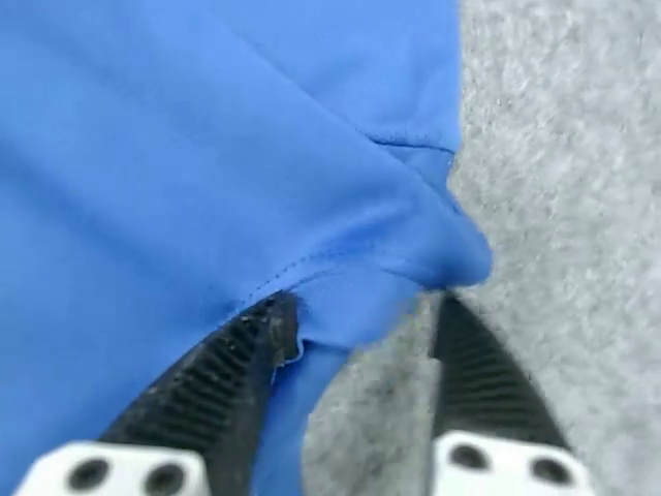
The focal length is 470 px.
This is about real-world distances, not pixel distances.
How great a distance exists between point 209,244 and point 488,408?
80 mm

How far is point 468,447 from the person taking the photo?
0.077m

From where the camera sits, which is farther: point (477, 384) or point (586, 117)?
point (586, 117)

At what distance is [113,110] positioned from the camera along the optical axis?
11.9 centimetres

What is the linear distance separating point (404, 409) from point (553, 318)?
0.196 ft

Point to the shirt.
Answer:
(207, 155)

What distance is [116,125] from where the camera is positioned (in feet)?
0.391

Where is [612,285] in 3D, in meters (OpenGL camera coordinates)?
(0.100, -0.015, -0.164)

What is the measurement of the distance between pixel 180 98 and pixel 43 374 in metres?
0.080

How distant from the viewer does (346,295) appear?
0.422 ft

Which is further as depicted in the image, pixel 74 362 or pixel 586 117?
pixel 586 117

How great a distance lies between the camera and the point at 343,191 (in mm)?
128

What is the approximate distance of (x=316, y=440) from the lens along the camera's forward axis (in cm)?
13.8

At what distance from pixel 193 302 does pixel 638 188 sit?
151mm

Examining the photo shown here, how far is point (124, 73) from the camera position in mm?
117

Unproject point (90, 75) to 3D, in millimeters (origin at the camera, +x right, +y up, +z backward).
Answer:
(-58, 41, -116)

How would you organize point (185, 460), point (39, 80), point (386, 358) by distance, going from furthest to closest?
point (386, 358) > point (39, 80) > point (185, 460)

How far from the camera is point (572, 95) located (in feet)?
0.486
